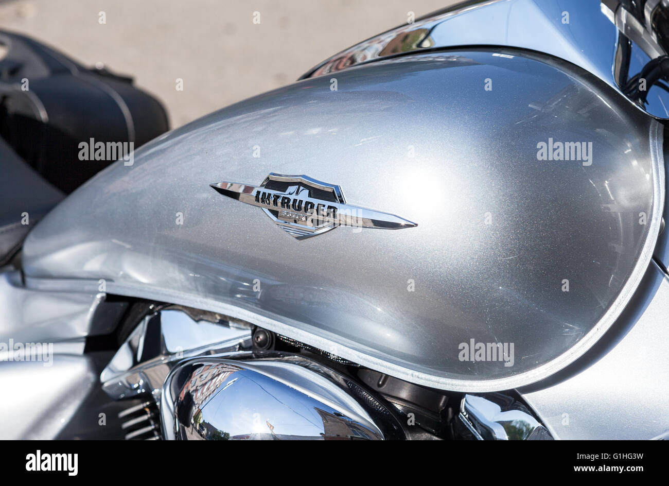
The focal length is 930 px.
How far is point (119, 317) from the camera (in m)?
1.066
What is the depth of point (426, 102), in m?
0.855
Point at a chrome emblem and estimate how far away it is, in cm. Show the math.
Location: (308, 205)
Edge pixels: (210, 185), (417, 225)
Apparent size = √((417 - 210)² + (225 - 185)²) = 211 px
Actual size ≈ 19.5 cm
Distance from the camera = focal length · actual size / apparent size = 930 · 19.5 / 211 = 85.9 cm
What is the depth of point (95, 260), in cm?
102.0
